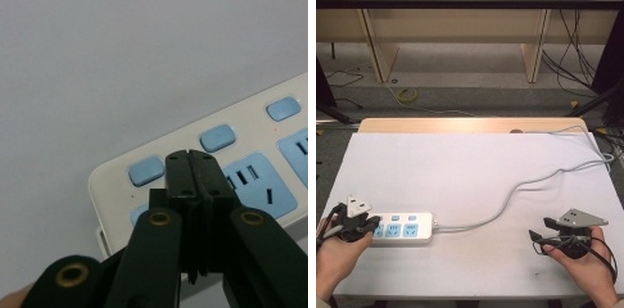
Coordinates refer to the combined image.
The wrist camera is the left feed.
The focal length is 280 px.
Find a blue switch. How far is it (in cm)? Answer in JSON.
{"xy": [146, 171], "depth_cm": 14.6}
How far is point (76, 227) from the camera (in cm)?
16.7
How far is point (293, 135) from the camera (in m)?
0.151
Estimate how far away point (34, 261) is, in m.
0.161
